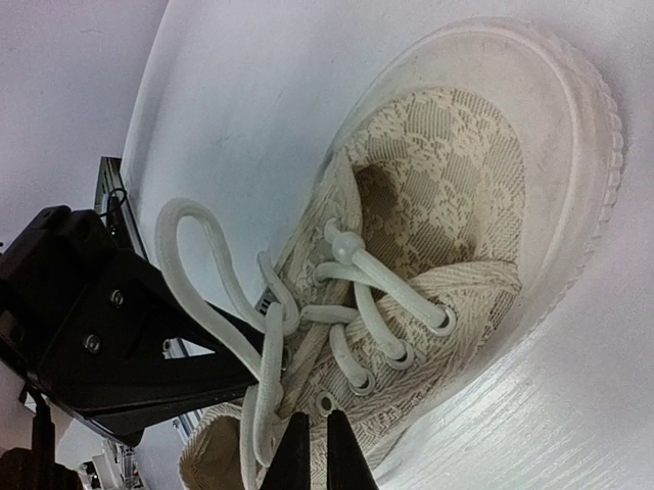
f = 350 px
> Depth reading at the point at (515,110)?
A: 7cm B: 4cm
A: 7cm
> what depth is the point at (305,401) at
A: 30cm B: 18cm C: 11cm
C: 11cm
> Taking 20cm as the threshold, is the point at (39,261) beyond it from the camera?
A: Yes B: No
B: No
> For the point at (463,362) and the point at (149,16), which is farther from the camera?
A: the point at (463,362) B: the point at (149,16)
B: the point at (149,16)
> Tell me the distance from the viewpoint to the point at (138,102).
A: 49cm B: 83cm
A: 49cm
